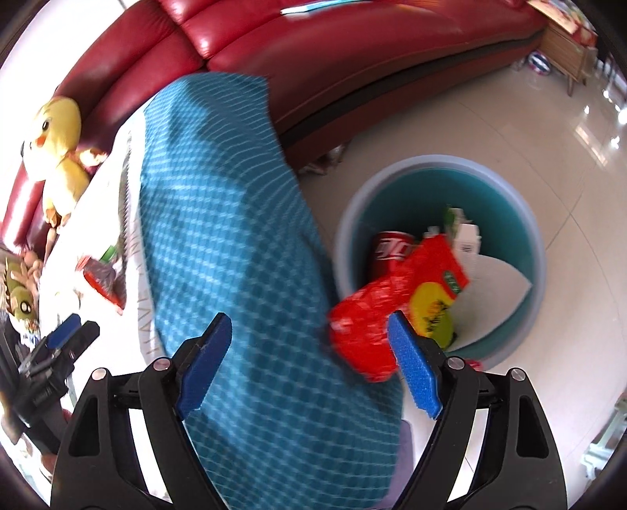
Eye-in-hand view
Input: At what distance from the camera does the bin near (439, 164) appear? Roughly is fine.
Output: Approx. 23 cm
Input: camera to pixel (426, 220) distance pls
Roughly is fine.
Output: Approx. 31 cm
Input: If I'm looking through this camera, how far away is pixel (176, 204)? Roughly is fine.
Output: Approx. 23 cm
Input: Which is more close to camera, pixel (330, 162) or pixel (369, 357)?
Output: Pixel (369, 357)
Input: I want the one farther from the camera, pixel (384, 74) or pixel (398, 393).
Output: Pixel (384, 74)
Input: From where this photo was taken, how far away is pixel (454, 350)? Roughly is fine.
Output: Approx. 23 cm
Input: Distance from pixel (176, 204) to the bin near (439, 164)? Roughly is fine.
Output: Approx. 29 cm
